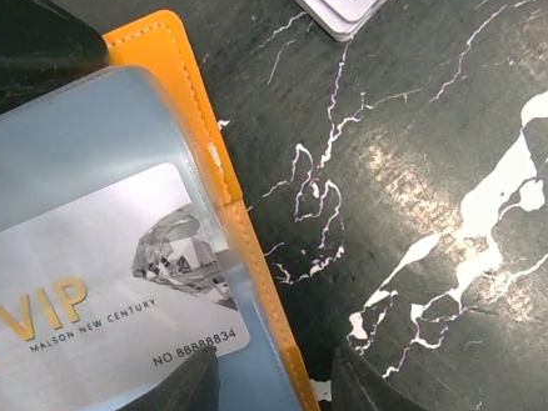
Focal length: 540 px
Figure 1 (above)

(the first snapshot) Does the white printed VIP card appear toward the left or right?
left
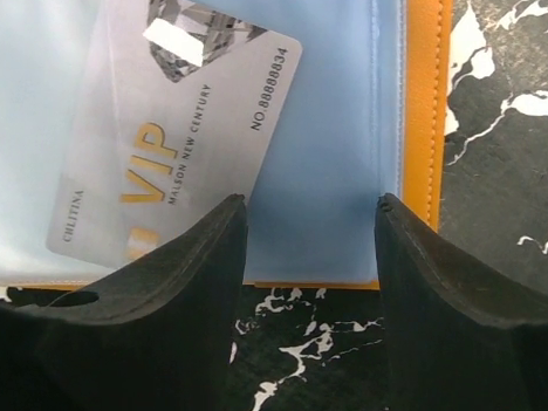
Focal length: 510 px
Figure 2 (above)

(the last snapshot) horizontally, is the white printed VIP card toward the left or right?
left
